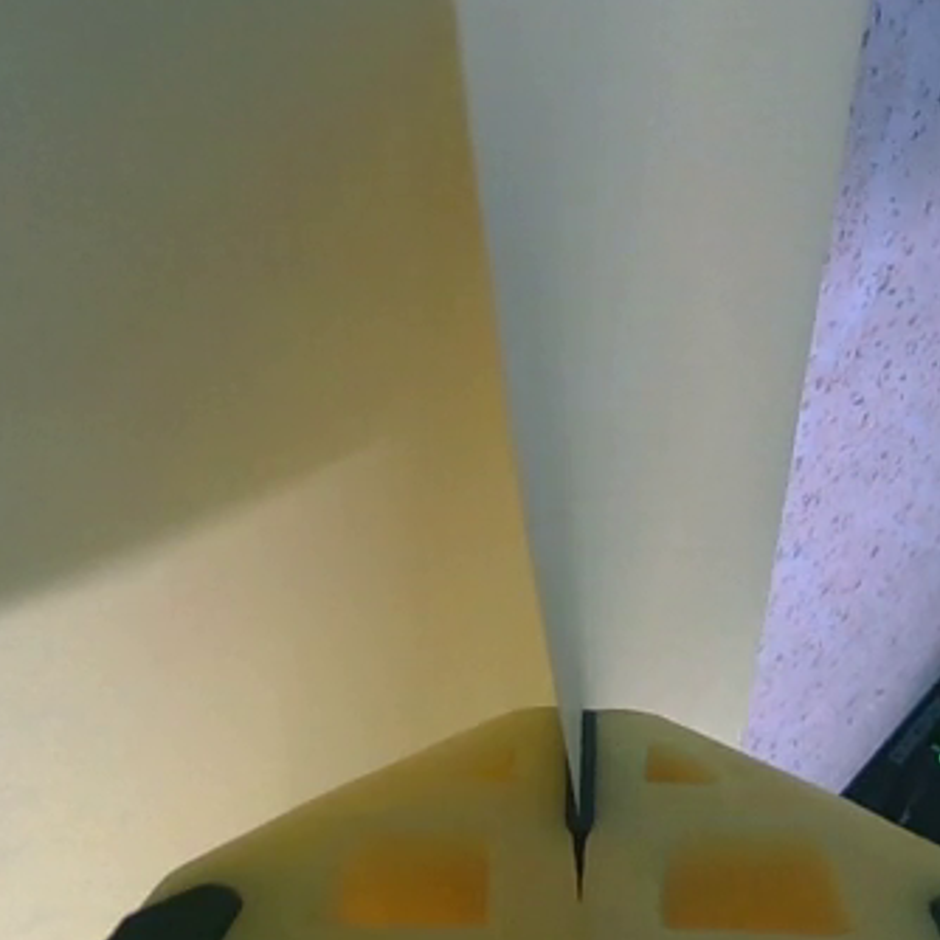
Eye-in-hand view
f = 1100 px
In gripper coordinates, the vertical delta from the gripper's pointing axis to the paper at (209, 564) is 6 mm up.
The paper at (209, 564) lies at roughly 108 mm from the camera.
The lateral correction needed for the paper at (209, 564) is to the left.
